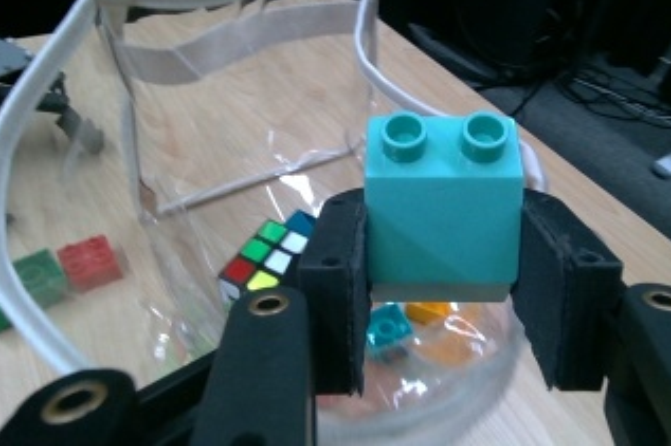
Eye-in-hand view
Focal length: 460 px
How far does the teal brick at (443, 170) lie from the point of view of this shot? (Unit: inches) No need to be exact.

3 in

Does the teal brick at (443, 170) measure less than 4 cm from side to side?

yes

